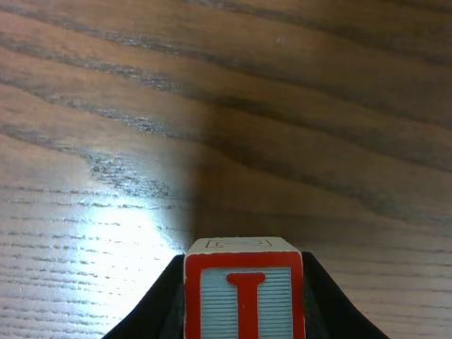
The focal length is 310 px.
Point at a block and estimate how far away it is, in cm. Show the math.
Location: (243, 271)
Opposite edges: (185, 288), (302, 288)
Span in pixels = 302 − 185 = 117 px
Actual span ≈ 3.0 cm
Depth = focal length × actual span ÷ span in pixels = 310 × 3.0 ÷ 117 = 7.9 cm
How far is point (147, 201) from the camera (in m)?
0.10
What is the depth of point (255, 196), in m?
0.10
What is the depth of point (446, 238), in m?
0.11
